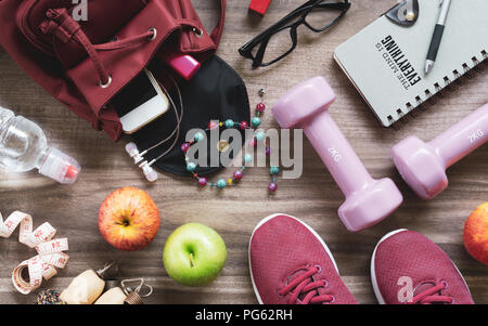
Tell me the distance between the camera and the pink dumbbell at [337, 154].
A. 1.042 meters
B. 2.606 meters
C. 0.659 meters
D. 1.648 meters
C
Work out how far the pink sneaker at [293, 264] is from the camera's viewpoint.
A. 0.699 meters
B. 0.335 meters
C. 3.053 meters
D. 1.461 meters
A
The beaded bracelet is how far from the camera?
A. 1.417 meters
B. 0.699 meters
B
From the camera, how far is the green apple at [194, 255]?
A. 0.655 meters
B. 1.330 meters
A
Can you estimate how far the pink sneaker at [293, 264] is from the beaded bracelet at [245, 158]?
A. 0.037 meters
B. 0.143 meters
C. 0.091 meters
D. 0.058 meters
B
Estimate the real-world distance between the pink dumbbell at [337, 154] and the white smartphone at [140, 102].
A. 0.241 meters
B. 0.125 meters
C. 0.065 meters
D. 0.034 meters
A
